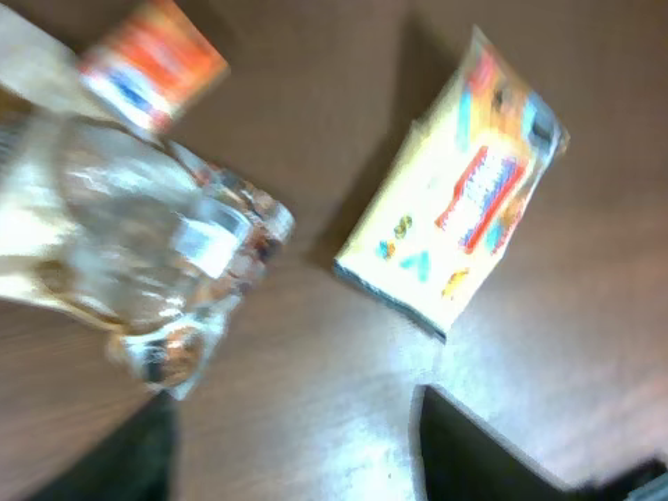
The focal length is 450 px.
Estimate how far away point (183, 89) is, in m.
0.285
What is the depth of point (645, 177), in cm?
49.9
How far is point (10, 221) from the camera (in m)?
0.253
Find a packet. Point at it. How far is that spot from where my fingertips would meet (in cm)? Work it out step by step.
Where the fingertips would meet: at (294, 411), depth ≈ 9.5 cm
Packet: at (423, 251), depth ≈ 36.1 cm
Ahead = object depth - fingertip depth = 36.1 - 9.5 = 26.6 cm
Right of the fingertips ≈ 10.0 cm
Down from the fingertips ≈ -3.4 cm
Total distance = √(ahead² + right² + down²) = √(26.6² + 10.0² + (-3.4)²) = 28.6 cm
